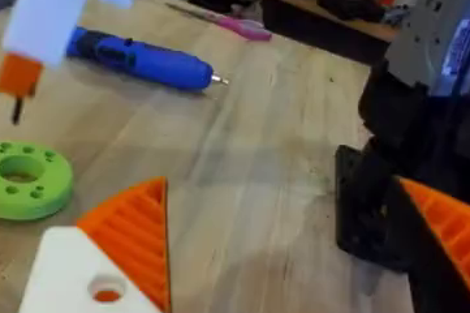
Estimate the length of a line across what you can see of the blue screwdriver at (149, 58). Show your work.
Actual size ≈ 4.3 cm
Endpoints: (144, 79), (152, 46)
Size in the image = √((152 − 144)² + (79 − 46)²) = 34 px
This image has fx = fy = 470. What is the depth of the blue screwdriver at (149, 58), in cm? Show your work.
Depth = focal length × actual size / size in the image = 470 × 4.3 / 34 = 59.4 cm
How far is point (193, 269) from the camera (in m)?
0.381
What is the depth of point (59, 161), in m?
0.417
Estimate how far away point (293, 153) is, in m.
0.573
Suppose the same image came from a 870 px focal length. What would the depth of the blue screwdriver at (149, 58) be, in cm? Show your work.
Depth = focal length × actual size / size in the image = 870 × 4.3 / 34 = 110.0 cm
